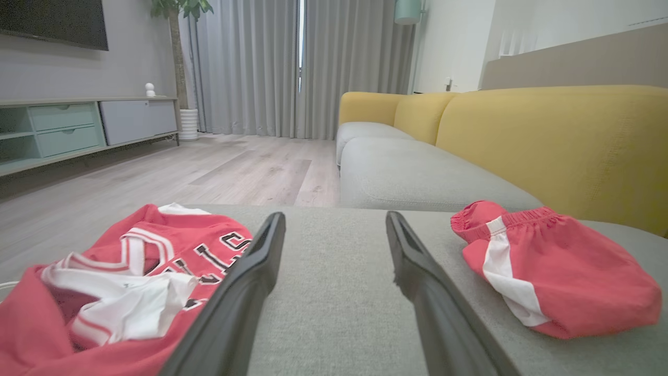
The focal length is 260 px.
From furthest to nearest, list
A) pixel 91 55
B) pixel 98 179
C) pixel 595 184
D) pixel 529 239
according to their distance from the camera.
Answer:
pixel 91 55 → pixel 98 179 → pixel 595 184 → pixel 529 239

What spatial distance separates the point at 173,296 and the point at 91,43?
8.989 feet

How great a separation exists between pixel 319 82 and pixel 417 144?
256.8 cm

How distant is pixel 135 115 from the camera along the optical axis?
206.1cm

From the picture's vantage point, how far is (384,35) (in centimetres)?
332.5

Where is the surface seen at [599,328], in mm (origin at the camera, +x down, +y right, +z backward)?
(110, 227, -204)

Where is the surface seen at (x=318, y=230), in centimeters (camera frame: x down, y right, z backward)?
(4.8, -2.4, -39.6)

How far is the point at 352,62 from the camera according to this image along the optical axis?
3.438m

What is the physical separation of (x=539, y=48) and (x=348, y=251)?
6.608 ft

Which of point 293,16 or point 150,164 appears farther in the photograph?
point 293,16

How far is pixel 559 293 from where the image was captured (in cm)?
21.8

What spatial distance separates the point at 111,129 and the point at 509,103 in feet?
8.201

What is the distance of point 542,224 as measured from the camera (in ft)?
0.931

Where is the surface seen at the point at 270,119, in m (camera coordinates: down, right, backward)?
(-1.151, -0.917, -3.685)

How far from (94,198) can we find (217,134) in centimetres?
237.1

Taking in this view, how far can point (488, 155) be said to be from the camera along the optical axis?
1090 mm

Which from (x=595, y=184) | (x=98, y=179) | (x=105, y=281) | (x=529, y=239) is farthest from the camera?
(x=98, y=179)

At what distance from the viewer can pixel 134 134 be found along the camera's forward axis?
2066 mm

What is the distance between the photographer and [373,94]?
2805 millimetres

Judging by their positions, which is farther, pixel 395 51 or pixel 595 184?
pixel 395 51

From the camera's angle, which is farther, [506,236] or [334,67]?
[334,67]

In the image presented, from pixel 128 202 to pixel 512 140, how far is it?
6.081ft

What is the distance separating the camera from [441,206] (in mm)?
678
